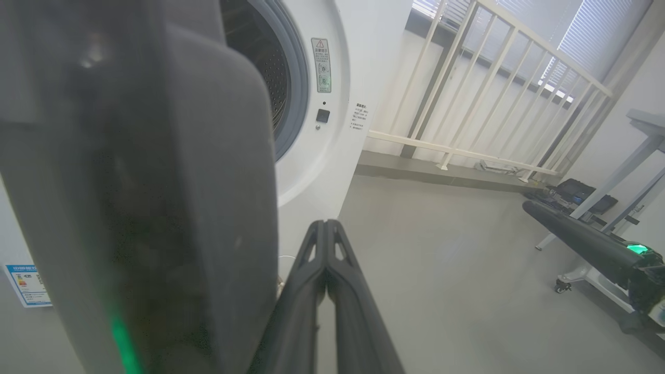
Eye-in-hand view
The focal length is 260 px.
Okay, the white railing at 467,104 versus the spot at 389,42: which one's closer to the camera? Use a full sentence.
Checking the white railing at 467,104 against the spot at 389,42, the one with less depth is the spot at 389,42.

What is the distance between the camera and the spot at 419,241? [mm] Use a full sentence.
The spot at 419,241 has a depth from the camera of 1022 millimetres.

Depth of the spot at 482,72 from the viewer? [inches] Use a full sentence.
The spot at 482,72 is at a depth of 52 inches.

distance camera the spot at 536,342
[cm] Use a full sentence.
Looking through the camera, the spot at 536,342 is about 72 centimetres away.

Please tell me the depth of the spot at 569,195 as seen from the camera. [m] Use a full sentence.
From the viewpoint of this photo, the spot at 569,195 is 1.84 metres away.

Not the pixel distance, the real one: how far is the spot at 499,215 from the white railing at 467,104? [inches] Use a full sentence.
As the crow flies, the spot at 499,215 to the white railing at 467,104 is 25 inches.

